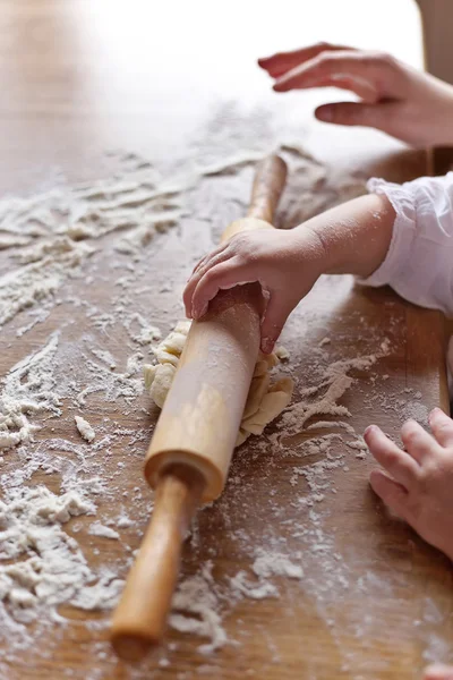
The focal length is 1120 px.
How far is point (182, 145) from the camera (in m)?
1.03
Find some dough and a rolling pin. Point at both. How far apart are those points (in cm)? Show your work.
Dough: at (257, 394), depth ≈ 75.5 cm
Rolling pin: at (196, 434), depth ≈ 66.1 cm
Gap across the image ≈ 4.3 cm
Depth gap = 75.5 − 66.1 = 9.4 cm
Total distance = √(gap across the image² + depth gap²) = √(4.3² + 9.4²) = 10.3 cm
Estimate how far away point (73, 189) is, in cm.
97.1
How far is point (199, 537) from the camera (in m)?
0.69
